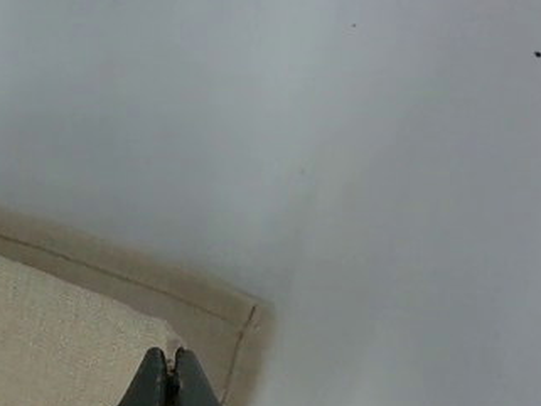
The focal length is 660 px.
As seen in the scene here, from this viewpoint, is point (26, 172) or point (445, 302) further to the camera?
point (445, 302)

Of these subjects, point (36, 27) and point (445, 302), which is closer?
point (36, 27)

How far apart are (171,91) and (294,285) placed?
0.267ft

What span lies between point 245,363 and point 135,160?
81 mm

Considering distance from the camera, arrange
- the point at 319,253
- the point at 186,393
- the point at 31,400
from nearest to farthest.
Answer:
1. the point at 186,393
2. the point at 31,400
3. the point at 319,253

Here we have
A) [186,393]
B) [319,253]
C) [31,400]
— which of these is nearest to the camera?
[186,393]

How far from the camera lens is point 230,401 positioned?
229mm

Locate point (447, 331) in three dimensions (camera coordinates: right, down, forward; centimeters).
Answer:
(6.4, 4.7, 24.9)

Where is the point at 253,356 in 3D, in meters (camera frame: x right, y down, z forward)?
(-0.006, 0.054, 0.232)

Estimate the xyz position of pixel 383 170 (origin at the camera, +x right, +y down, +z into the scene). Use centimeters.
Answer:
(4.0, -1.1, 24.9)

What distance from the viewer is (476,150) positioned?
25.7cm

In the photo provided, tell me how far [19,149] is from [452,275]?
16.2 cm

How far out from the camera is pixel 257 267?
23.5 cm

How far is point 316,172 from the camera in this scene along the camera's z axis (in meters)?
0.24

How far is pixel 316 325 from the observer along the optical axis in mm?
238

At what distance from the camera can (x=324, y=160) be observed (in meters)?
0.24

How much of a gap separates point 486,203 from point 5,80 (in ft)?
0.58

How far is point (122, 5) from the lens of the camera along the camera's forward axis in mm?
233

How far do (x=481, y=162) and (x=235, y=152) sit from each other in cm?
9.2

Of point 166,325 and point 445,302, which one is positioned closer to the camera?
point 166,325

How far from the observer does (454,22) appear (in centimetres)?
25.9

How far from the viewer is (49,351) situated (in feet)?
0.71

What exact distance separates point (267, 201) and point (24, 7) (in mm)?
108
